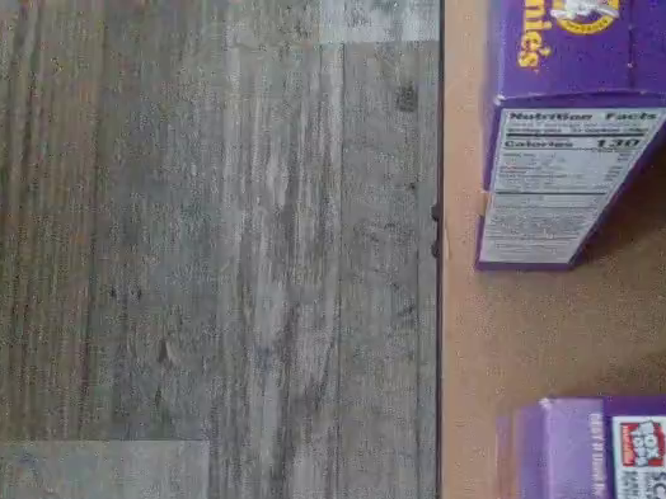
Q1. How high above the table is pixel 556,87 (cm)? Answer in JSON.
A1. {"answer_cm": 20.1}

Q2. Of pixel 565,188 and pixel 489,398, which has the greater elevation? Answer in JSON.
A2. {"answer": "pixel 565,188"}

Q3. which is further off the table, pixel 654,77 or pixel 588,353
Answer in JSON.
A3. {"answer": "pixel 654,77"}

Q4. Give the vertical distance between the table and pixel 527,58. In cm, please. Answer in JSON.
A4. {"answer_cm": 20.1}

